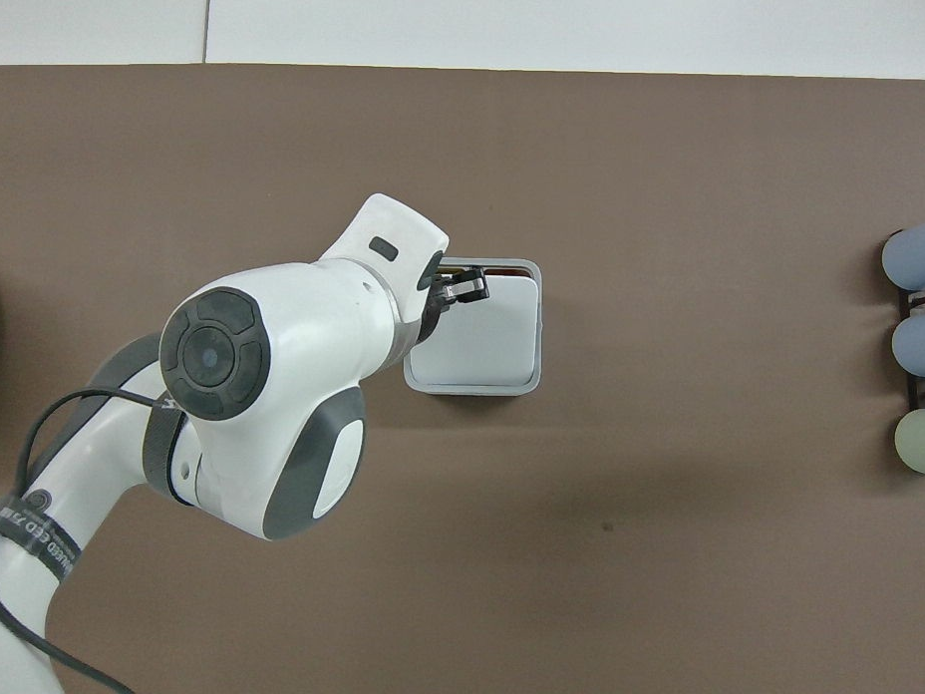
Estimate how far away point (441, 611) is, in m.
0.831
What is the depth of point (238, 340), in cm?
36.1
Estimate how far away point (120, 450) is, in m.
0.435
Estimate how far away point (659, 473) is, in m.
0.858
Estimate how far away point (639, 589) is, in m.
0.843
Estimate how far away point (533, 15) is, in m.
0.946
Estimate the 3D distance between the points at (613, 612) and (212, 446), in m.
0.608
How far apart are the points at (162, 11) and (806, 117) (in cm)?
89.5
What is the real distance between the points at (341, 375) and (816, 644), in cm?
72.5
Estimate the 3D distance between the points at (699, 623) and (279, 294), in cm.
70.1
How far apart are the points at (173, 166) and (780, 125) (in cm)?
81.3
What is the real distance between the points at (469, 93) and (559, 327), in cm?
34.1
